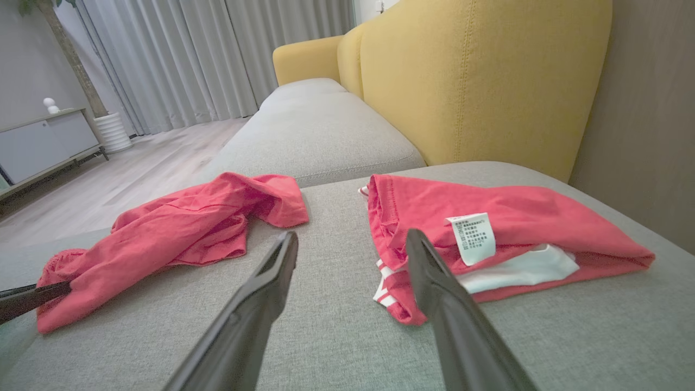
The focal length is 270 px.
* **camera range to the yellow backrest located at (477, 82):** 18.5 inches
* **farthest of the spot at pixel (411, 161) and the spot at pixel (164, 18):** the spot at pixel (164, 18)
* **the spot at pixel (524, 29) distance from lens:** 16.8 inches
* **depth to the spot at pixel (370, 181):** 10.5 inches
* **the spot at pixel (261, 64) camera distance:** 125.9 inches
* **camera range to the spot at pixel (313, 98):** 49.7 inches
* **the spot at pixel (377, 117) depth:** 33.4 inches
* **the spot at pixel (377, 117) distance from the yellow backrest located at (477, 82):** 16.1 inches
